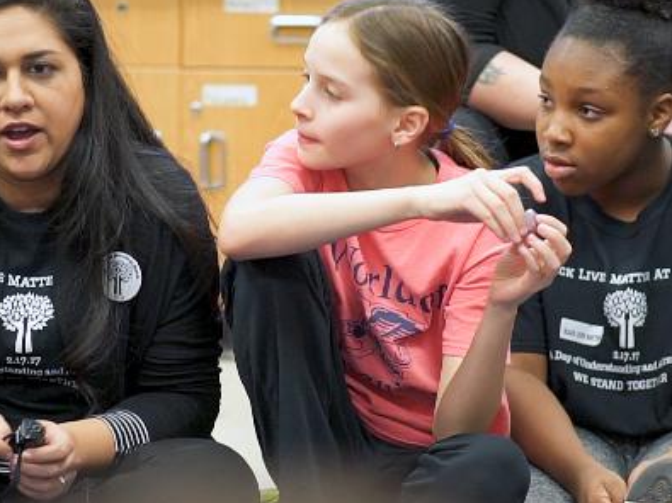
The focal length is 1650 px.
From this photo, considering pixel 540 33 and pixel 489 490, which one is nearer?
pixel 489 490

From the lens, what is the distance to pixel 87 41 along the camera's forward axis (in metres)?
2.03

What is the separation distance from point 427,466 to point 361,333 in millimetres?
214

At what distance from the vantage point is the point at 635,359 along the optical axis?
2.04 metres

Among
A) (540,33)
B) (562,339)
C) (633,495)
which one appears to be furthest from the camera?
(540,33)

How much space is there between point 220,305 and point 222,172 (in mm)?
1930

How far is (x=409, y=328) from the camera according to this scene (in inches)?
75.2

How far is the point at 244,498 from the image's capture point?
1.82m

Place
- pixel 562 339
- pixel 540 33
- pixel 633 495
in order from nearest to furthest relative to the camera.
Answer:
pixel 633 495 < pixel 562 339 < pixel 540 33

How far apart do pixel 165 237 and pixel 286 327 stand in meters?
0.23

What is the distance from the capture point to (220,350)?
2.06 m

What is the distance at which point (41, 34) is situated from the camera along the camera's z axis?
1.97 metres

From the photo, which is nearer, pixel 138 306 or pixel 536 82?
pixel 138 306

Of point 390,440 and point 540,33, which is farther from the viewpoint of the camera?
point 540,33

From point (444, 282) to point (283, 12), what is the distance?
2.07m

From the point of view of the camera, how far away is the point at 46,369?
1956 mm

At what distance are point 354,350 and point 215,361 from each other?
189mm

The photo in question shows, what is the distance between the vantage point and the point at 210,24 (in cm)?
390

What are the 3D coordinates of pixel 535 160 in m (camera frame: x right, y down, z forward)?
(0.26, -0.12, 2.19)

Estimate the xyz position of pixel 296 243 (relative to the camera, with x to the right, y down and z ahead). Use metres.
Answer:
(-0.04, -0.01, 1.80)

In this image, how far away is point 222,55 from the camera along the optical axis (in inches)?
154

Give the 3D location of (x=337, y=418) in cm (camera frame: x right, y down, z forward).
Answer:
(0, 19, 190)

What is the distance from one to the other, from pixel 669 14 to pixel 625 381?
1.56ft
